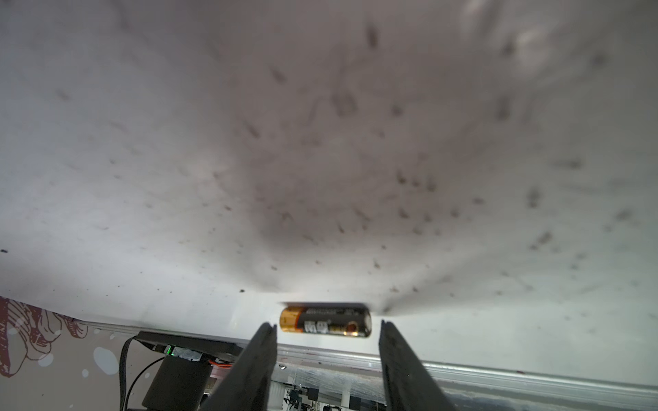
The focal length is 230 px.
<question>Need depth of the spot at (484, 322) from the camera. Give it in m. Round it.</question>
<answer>Around 0.08 meters.</answer>
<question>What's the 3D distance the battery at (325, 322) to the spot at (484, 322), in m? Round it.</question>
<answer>About 0.06 meters, straight-line.</answer>
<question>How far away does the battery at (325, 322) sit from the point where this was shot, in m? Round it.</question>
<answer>It's about 0.10 meters away.</answer>
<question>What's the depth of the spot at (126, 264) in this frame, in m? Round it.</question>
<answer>0.11 meters.</answer>
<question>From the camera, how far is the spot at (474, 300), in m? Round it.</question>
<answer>Close to 0.07 meters.</answer>
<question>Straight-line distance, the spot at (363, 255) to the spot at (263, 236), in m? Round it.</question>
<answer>Around 0.03 meters, point to point.</answer>
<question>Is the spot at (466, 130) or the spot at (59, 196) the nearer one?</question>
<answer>Closer: the spot at (466, 130)</answer>
